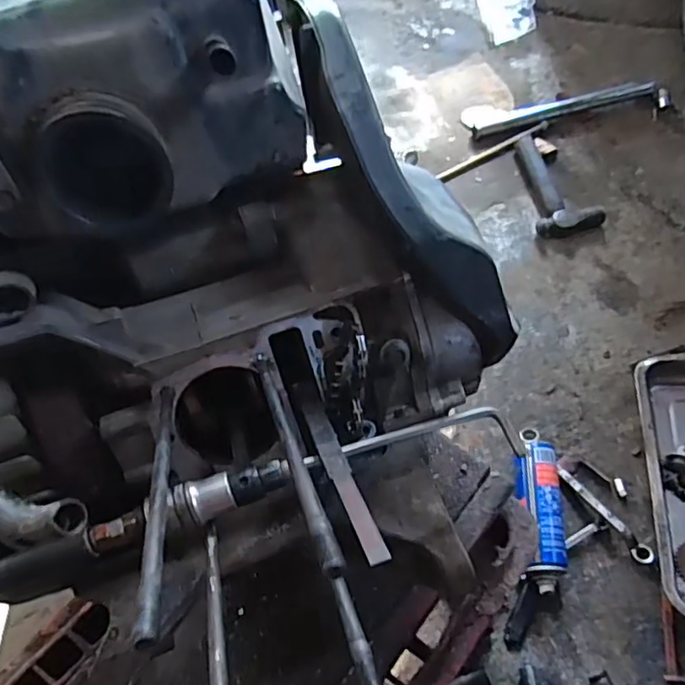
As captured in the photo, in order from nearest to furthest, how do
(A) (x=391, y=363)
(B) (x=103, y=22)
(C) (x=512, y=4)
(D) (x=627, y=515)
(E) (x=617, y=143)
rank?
(B) (x=103, y=22)
(A) (x=391, y=363)
(D) (x=627, y=515)
(E) (x=617, y=143)
(C) (x=512, y=4)

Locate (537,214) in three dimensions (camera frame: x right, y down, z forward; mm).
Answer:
(322, -201, 957)

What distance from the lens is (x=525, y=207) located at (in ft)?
3.184

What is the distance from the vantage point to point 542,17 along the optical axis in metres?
1.188

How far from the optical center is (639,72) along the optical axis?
1.090 m

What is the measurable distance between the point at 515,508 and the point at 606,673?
30.3 cm

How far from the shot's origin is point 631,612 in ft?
2.083

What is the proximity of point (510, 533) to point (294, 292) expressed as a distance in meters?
0.279

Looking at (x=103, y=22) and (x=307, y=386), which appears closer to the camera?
(x=103, y=22)

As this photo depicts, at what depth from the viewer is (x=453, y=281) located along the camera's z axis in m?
0.300

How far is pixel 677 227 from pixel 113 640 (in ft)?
3.185

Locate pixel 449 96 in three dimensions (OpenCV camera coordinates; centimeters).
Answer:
(20.4, -44.5, 112.1)

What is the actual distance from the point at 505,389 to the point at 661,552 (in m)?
0.287

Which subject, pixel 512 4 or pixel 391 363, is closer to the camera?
pixel 391 363

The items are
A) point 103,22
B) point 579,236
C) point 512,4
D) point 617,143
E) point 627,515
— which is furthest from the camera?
point 512,4

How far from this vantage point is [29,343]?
31.3 centimetres

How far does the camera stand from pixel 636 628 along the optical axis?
62.4 cm

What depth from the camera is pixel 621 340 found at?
83.4 cm

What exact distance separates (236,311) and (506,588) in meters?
0.306

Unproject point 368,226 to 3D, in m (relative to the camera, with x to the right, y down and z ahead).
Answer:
(0.016, -0.060, 0.322)

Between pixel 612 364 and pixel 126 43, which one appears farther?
pixel 612 364

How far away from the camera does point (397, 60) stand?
3.907 ft

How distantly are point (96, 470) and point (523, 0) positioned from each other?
4.007 ft
